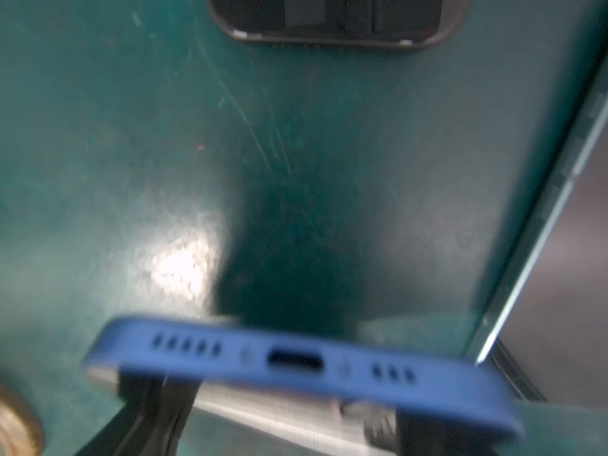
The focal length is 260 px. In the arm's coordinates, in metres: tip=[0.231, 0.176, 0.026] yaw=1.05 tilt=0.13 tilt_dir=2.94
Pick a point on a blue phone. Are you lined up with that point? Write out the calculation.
Blue phone: pixel (430, 387)
Where the gripper would land: (276, 330)
Offset right in the picture ≈ 0.039 m
Offset up in the picture ≈ 0.024 m (as if seen from straight overhead; perspective puts the point's pixel below the landing spot)
Picture right, in the arm's axes = (cos(yaw), sin(yaw)) = (cos(1.05), sin(1.05)) = (0.498, 0.867)
Picture up, in the arm's axes = (-sin(yaw), cos(yaw)) = (-0.867, 0.498)
Move = offset right × picture right + offset up × picture up = 0.039 × (0.498, 0.867) + 0.024 × (-0.867, 0.498) = (-0.001, 0.046) m
New position = tip + move = (0.231, 0.176) + (-0.001, 0.046) = (0.230, 0.222) m
Distance to move = √((-0.001)² + 0.046²) = 0.046 m
Lined up (within 0.02 m)? 0.046 ≥ 0.02, so no
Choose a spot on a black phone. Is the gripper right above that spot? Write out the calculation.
Black phone: pixel (395, 24)
Where the gripper would land: (276, 330)
Offset right in the picture ≈ 0.033 m
Offset up in the picture ≈ 0.107 m
Picture right, in the arm's axes = (cos(yaw), sin(yaw)) = (cos(1.05), sin(1.05)) = (0.498, 0.867)
Picture up, in the arm's axes = (-sin(yaw), cos(yaw)) = (-0.867, 0.498)
Move = offset right × picture right + offset up × picture up = 0.033 × (0.498, 0.867) + 0.107 × (-0.867, 0.498) = (-0.076, 0.082) m
New position = tip + move = (0.231, 0.176) + (-0.076, 0.082) = (0.155, 0.258) m
Distance to move = √((-0.076)² + 0.082²) = 0.112 m
Lined up (within 0.02 m)? 0.112 ≥ 0.02, so no
